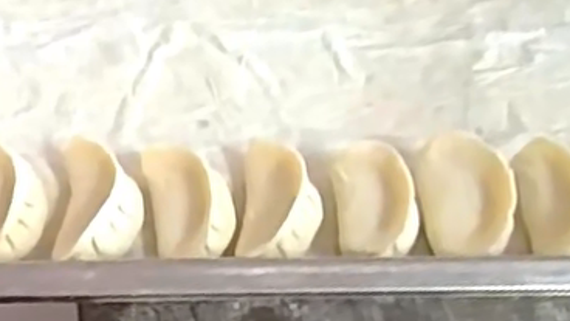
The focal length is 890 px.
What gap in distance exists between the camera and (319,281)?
0.29 meters

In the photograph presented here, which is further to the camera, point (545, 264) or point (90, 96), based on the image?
point (90, 96)

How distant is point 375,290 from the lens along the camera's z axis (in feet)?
0.96

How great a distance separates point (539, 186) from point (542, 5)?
4.22 inches

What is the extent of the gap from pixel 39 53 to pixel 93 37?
25 mm

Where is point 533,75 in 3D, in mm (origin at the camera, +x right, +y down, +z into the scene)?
(106, -36, 407)

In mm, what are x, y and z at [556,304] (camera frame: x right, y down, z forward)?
(102, 55, 350)

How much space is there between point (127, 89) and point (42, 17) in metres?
0.06

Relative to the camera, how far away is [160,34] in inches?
15.60

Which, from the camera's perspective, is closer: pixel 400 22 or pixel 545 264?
pixel 545 264

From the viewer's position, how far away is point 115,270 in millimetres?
282

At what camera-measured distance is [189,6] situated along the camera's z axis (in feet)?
1.33

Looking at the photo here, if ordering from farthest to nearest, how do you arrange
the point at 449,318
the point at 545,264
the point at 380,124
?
the point at 380,124 → the point at 449,318 → the point at 545,264

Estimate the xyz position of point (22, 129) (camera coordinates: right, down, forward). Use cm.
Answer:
(-10.8, -1.3, 36.0)

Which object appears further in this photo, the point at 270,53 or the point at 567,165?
the point at 270,53

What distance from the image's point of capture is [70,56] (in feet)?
1.26

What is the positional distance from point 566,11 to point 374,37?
88 mm

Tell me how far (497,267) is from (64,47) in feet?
0.67

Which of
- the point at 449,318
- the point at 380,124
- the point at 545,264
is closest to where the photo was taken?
the point at 545,264

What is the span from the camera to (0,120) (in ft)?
1.18

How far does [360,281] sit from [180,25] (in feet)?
0.53

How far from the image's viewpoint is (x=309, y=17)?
1.344 feet

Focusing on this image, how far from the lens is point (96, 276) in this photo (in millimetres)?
280
